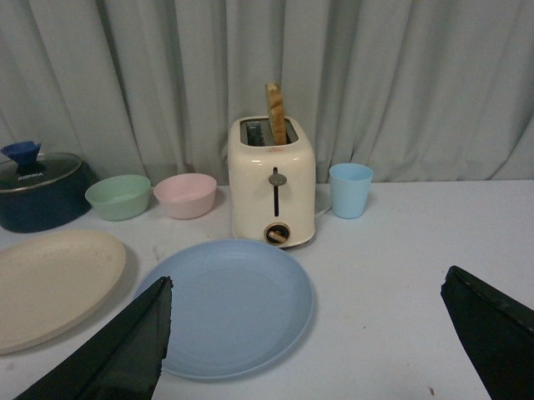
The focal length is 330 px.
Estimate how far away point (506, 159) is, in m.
0.69
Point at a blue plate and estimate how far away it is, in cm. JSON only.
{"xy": [244, 295], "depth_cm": 44.2}
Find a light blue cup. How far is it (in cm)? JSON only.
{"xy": [353, 192], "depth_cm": 57.3}
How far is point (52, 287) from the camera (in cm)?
46.2
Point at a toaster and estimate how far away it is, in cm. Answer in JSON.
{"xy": [271, 175], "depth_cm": 45.1}
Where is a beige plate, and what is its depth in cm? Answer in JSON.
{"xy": [58, 275], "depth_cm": 48.3}
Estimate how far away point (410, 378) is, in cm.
34.3
